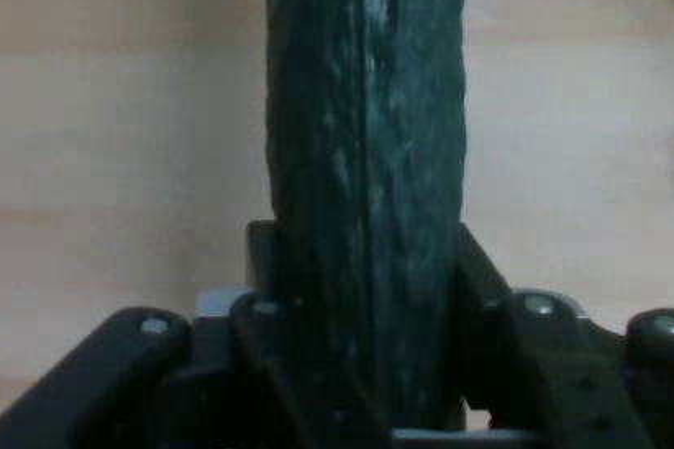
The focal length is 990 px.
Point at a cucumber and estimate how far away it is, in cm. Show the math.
Location: (369, 82)
Endpoints: (268, 63), (463, 66)
Apparent size = √((463 - 268)² + (66 - 63)²) = 195 px
Actual size ≈ 3.1 cm
Distance from the camera = focal length × actual size / apparent size = 990 × 3.1 / 195 = 15.7 cm
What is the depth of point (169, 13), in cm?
29.9
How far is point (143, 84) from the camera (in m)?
0.295
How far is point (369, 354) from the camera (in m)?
0.146
